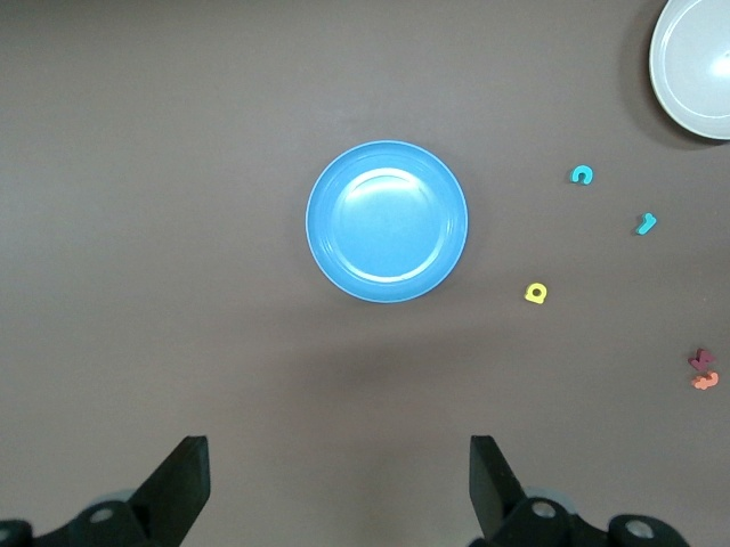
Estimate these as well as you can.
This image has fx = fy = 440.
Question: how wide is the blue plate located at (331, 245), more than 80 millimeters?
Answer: yes

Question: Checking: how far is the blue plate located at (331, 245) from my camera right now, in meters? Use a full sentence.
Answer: The camera is separated from the blue plate located at (331, 245) by 0.560 meters.

